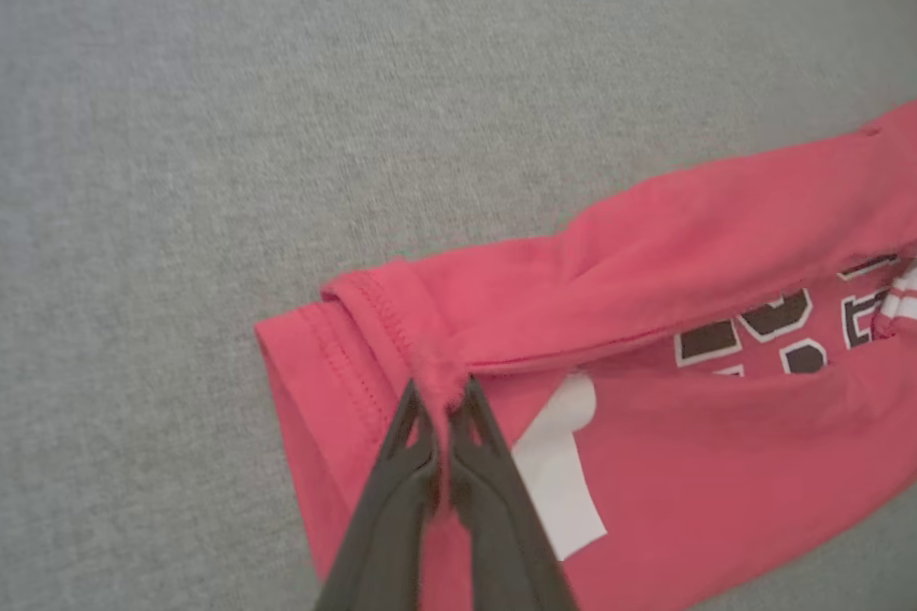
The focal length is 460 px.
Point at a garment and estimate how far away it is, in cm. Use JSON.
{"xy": [696, 469], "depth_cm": 16.3}
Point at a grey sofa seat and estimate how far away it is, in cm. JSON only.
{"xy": [133, 153], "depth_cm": 13.7}
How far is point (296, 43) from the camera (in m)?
0.162
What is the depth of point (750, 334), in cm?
18.2
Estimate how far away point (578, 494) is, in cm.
14.6
